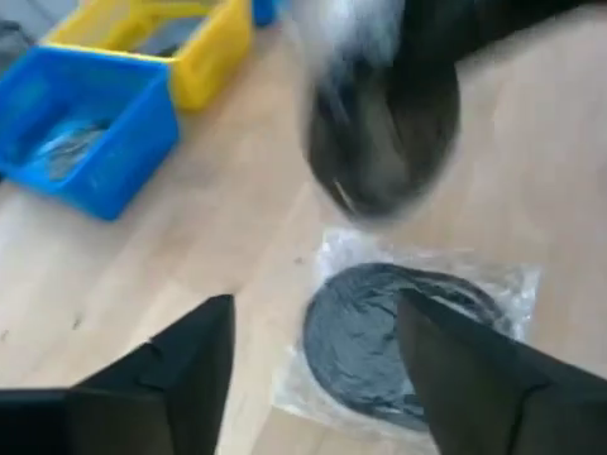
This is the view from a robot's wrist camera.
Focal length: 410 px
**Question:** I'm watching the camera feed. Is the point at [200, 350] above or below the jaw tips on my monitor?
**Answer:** Below.

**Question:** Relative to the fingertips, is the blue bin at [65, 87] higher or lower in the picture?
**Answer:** Higher.

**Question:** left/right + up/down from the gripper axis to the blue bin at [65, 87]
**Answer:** 193 millimeters left and 53 millimeters up.

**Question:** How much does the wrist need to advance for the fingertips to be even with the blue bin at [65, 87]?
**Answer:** 277 millimeters.

